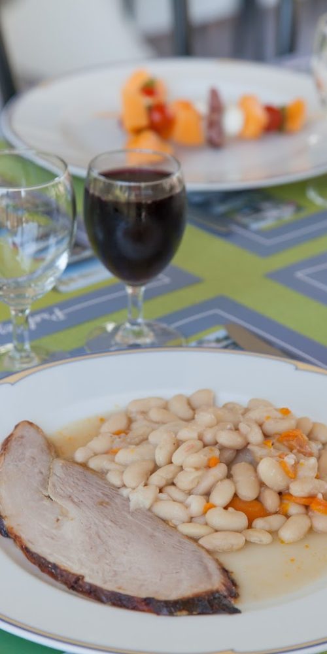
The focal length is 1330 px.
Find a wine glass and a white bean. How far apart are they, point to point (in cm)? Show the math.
Wine glass: at (133, 234), depth: about 80.7 cm
White bean: at (223, 541), depth: about 65.9 cm
Offset in the image plane: about 16.9 cm
Depth offset = 80.7 - 65.9 = 14.8 cm
Distance = sqrt(offset in the image plane^2 + depth offset^2) = sqrt(16.9^2 + 14.8^2) = 22.5 cm
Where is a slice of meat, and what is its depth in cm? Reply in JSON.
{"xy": [214, 120], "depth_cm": 104.5}
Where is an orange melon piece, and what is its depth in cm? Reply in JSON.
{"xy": [149, 142], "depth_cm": 102.6}
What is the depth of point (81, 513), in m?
0.665
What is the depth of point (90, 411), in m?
0.741
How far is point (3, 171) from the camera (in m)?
0.833
